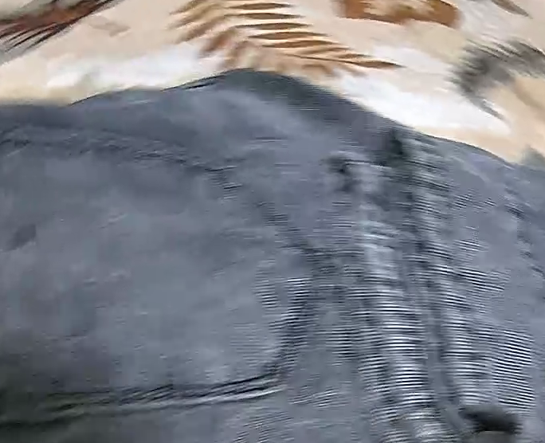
is point [216, 435] more distant from the lens than point [341, 253]
Write 1 for yes and 0 for no.
0
I need to know which of point [164, 64] and point [323, 431] is farther from the camera.
Point [164, 64]
Give the depth of point [288, 5] relative to the camera. I need it in centimetres. A rough figure will do.
38 centimeters
Point [417, 41] further away than point [175, 252]? Write 1 for yes and 0 for no.
1
Find the distance between point [323, 431] and point [417, 41]. I need it in centimetres. A rough figure will do.
34 centimeters
What's the length of the vector from point [164, 64] to point [216, 435], in centimetres? A rough figure will do.
23 centimeters
